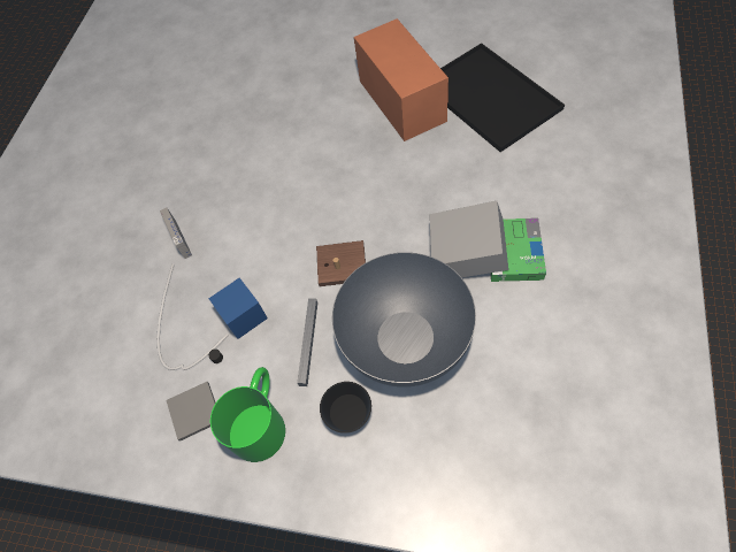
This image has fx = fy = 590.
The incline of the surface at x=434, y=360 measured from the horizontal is 36 deg.
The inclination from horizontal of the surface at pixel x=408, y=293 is 39 deg.
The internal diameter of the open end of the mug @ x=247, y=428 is 7.3 cm.
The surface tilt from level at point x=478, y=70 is 0 deg.
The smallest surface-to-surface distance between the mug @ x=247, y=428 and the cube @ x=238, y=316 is 8.3 cm.
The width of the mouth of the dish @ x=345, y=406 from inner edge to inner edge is 6.4 cm.
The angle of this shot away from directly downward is 30 deg.
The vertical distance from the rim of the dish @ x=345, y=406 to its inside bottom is 2.5 cm.
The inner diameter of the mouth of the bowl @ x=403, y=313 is 18.3 cm.
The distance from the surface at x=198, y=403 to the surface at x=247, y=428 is 8.0 cm.
